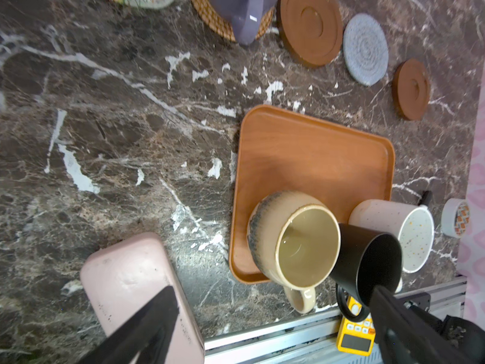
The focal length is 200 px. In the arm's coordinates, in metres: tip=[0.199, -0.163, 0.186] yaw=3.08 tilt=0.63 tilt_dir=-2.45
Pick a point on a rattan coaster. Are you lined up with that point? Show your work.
Rattan coaster: pixel (219, 25)
Going straight down, the gripper lands at: (202, 219)
Error right in the picture ≈ 0.022 m
Error up in the picture ≈ 0.215 m
Picture right, in the arm's axes = (cos(yaw), sin(yaw)) = (cos(3.08), sin(3.08)) = (-0.998, 0.062)
Picture up, in the arm's axes = (-sin(yaw), cos(yaw)) = (-0.062, -0.998)
Move = error right × picture right + error up × picture up = 0.022 × (-0.998, 0.062) + 0.215 × (-0.062, -0.998) = (-0.035, -0.213) m
New position = tip + move = (0.199, -0.163) + (-0.035, -0.213) = (0.164, -0.376) m
Length of the move = √((-0.035)² + (-0.213)²) = 0.216 m
Lined up (within 0.02 m)? 0.216 ≥ 0.02, so no
